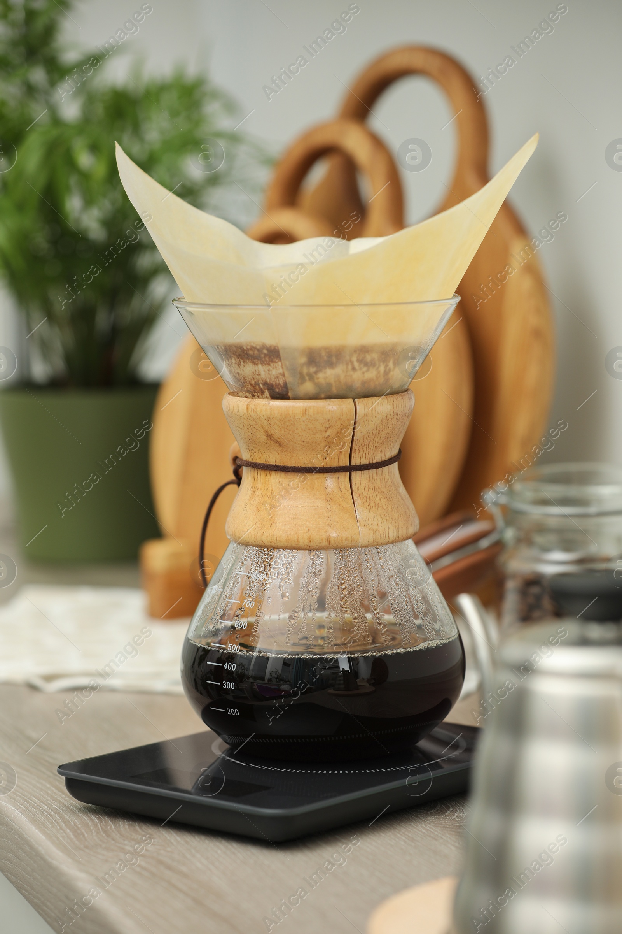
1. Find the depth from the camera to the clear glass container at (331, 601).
I'd estimate 697 mm.
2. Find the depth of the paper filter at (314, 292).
I'd estimate 678 mm.
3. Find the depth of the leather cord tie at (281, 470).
I'd estimate 703 mm.
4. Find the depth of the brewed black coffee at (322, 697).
I'd estimate 682 mm.
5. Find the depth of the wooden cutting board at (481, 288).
I'd estimate 1069 mm.
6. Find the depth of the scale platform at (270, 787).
I'd estimate 679 mm.
